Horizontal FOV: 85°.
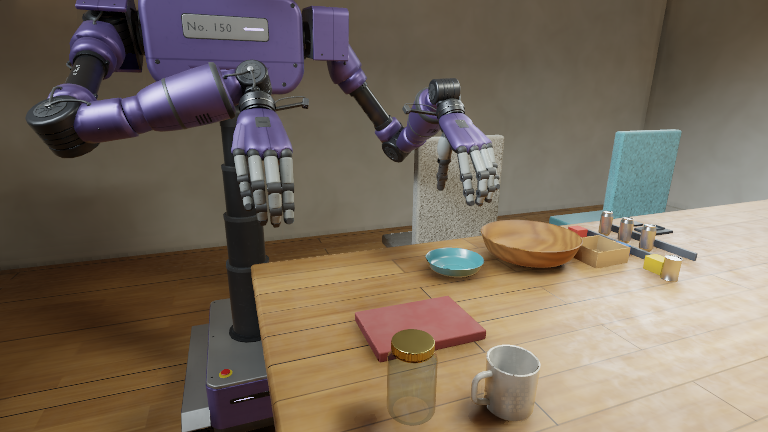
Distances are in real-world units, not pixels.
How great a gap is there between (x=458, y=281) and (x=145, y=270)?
2705 millimetres

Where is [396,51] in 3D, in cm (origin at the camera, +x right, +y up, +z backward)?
(10.9, 143.1, -362.7)

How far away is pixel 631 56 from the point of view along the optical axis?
4534 millimetres

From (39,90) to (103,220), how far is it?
0.979 metres

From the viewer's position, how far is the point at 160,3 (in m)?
1.284

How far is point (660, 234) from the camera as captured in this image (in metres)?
1.659

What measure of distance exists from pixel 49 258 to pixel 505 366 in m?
3.623

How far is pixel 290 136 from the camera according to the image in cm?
351.1

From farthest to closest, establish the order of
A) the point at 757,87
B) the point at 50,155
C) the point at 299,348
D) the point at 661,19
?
1. the point at 661,19
2. the point at 757,87
3. the point at 50,155
4. the point at 299,348

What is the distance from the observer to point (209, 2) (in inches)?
52.28

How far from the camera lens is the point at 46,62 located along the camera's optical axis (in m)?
2.820

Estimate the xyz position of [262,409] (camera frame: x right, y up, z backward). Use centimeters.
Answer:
(-45.6, -72.6, -156.5)

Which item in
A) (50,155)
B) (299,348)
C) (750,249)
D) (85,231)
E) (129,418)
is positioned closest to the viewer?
(299,348)

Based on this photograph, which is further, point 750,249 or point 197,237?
point 197,237

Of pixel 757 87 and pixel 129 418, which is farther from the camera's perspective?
pixel 757 87

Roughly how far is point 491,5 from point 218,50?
319.3 centimetres

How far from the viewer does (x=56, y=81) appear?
9.406 ft

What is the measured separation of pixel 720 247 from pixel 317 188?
2.870 m

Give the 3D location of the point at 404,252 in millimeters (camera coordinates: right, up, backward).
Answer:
(72, -128, -1463)

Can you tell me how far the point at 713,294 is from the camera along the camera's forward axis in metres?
1.175

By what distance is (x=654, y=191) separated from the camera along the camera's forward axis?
2451 mm

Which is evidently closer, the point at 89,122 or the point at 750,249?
the point at 89,122

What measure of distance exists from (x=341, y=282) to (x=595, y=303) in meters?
0.703
